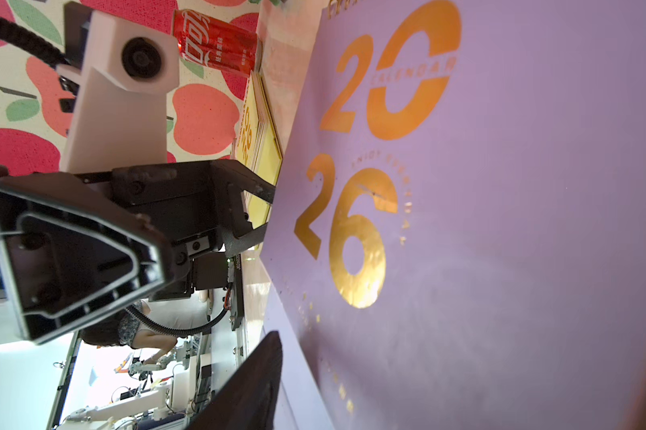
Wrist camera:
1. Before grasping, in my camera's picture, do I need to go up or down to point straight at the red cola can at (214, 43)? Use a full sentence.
Seen from the hand camera, aiming at the red cola can at (214, 43) calls for a shift up.
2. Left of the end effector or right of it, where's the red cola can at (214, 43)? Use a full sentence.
Horizontally, the red cola can at (214, 43) is offset from the gripper to the left.
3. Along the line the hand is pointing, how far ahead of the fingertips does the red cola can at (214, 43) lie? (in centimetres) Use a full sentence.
The along-axis distance from the fingertips to the red cola can at (214, 43) works out to 36.8 centimetres.
